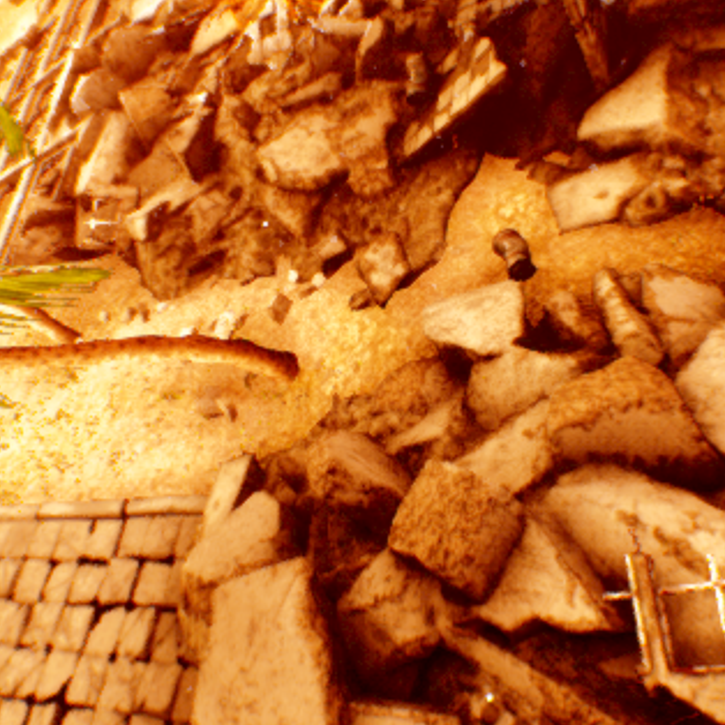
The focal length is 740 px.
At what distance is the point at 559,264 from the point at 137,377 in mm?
9767

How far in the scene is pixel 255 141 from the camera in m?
16.8

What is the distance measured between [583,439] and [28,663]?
37.3ft

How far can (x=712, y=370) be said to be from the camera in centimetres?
950

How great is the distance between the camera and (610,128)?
12441 mm

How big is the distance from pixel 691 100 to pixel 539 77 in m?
2.80

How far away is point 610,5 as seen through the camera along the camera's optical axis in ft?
44.0

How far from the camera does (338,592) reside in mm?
9802

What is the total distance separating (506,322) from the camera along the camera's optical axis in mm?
11571

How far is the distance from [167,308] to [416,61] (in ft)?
25.9

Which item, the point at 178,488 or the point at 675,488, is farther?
the point at 178,488

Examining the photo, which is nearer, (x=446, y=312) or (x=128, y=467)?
(x=446, y=312)

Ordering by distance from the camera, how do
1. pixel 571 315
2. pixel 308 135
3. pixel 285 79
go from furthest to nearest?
1. pixel 285 79
2. pixel 308 135
3. pixel 571 315

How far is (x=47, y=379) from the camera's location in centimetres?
1998

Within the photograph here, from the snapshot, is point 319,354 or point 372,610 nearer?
point 372,610

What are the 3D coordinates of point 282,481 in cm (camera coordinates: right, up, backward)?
(-135, -201, -1287)

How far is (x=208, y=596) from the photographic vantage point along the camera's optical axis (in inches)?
454

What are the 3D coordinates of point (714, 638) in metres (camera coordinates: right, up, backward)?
(3.46, -2.69, -7.27)

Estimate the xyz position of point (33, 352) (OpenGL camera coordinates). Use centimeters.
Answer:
(-513, 19, -1175)

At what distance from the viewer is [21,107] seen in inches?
1189

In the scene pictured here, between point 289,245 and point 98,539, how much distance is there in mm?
7183

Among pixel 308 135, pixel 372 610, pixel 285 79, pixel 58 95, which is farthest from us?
pixel 58 95

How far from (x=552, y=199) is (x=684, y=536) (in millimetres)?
7079
